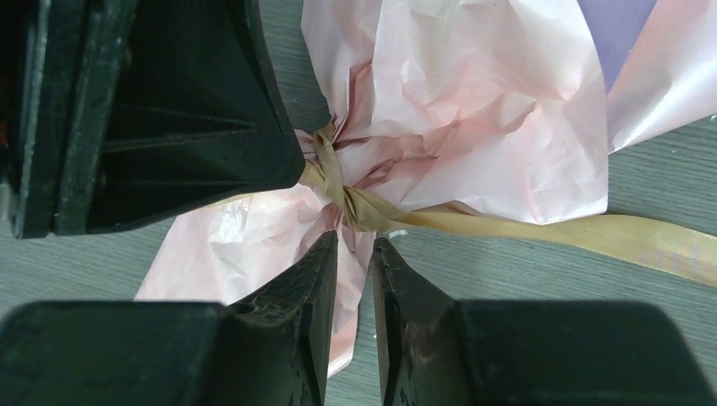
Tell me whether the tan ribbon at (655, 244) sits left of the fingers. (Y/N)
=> N
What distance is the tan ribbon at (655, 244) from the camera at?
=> roughly 18.8 cm
